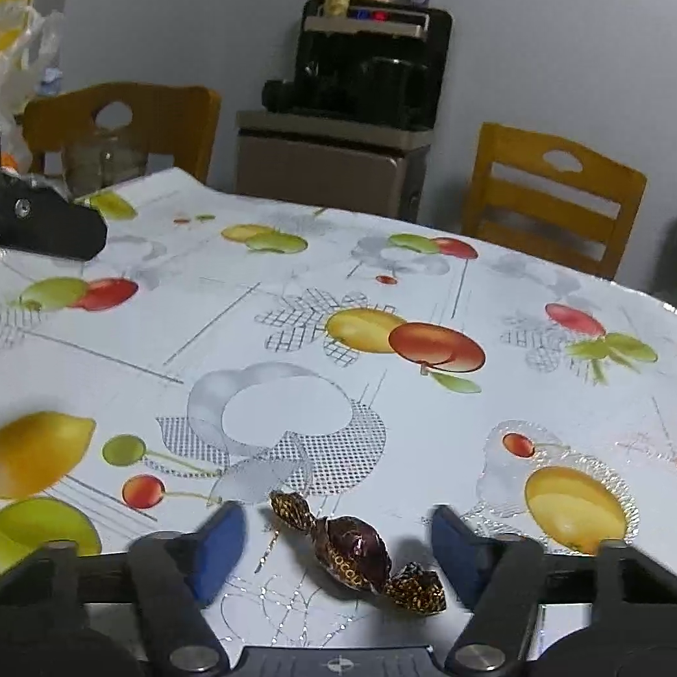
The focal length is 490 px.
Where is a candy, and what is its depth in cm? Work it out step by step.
Position in the image: (348, 547)
Endpoints: (336, 580), (374, 528)
Size in the image = √((374 − 336)² + (580 − 528)²) = 64 px
Physical size ≈ 2.1 cm
Depth = focal length × physical size / size in the image = 490 × 2.1 / 64 = 16.1 cm
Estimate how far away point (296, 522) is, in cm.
16.6
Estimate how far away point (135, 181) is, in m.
0.466
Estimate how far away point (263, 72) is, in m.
1.189
